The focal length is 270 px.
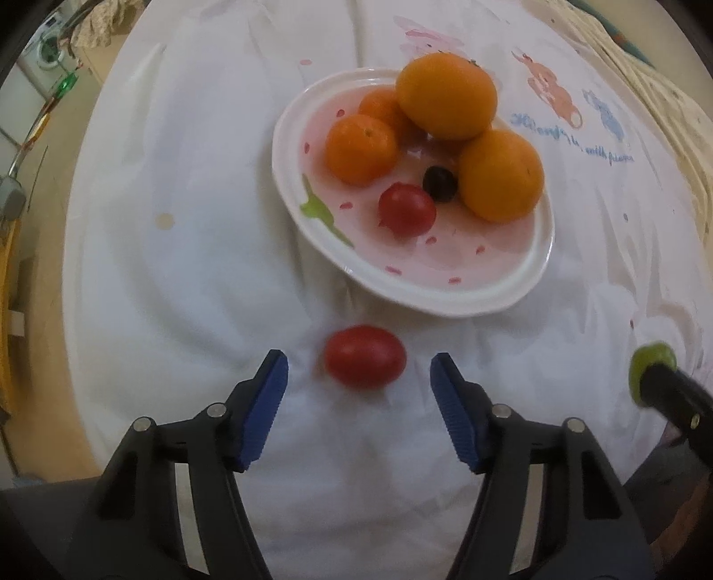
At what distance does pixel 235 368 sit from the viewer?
0.124 m

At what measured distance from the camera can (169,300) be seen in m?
0.117

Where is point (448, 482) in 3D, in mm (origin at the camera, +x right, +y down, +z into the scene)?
(52, 114, 123)

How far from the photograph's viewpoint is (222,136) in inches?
5.65

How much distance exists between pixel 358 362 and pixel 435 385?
1.42 inches

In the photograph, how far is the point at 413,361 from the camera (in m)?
0.145

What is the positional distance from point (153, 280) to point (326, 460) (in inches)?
5.14

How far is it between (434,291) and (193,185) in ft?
0.487

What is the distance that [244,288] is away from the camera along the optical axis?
0.436 feet

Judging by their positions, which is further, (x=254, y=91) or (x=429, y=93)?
(x=254, y=91)

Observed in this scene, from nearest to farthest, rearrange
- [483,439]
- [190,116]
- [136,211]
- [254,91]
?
[483,439] → [136,211] → [190,116] → [254,91]

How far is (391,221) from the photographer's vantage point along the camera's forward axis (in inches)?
5.74

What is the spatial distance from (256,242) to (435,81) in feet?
0.430

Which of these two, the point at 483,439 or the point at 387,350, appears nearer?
the point at 483,439

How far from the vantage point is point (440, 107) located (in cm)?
12.2

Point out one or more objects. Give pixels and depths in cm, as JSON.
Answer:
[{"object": "white bedsheet", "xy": [187, 250], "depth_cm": 12.5}, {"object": "plate", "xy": [285, 147], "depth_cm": 13.9}]

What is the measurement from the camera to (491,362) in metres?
0.152

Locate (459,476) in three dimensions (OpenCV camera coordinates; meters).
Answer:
(0.059, 0.111, 0.125)
